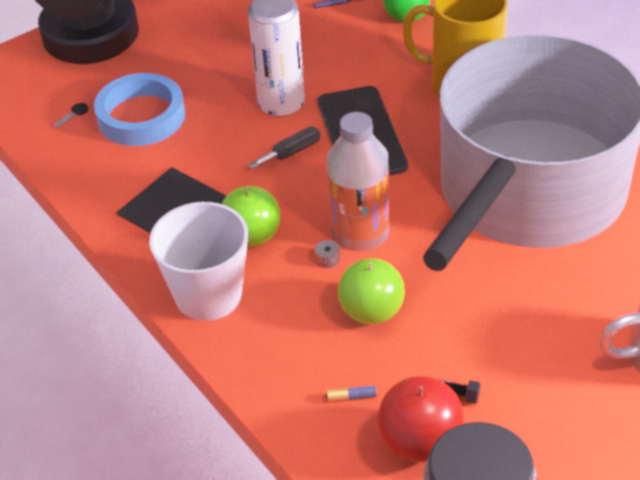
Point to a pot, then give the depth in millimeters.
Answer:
(536,123), 1386 millimeters

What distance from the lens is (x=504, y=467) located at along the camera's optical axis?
0.971m

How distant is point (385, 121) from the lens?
1.394m

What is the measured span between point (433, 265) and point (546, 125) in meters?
0.373

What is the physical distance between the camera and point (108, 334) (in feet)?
6.902

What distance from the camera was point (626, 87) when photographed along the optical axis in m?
1.280

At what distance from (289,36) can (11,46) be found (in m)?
0.393

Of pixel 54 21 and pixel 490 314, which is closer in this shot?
pixel 490 314

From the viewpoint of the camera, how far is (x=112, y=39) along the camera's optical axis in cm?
149.0

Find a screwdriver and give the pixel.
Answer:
[289,146]

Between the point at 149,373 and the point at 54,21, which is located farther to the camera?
the point at 149,373

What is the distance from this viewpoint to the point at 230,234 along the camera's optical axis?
121.7 centimetres

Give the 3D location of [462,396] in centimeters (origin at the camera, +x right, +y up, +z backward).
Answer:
(12.7, -13.9, -113.0)

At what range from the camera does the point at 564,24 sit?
263.5cm

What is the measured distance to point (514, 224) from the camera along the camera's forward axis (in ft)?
4.078

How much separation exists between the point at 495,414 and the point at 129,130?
0.523 metres

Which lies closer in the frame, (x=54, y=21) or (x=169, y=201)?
(x=169, y=201)

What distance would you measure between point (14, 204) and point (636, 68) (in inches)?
48.74

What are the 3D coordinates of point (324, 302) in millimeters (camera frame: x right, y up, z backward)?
(4, -60, -1224)
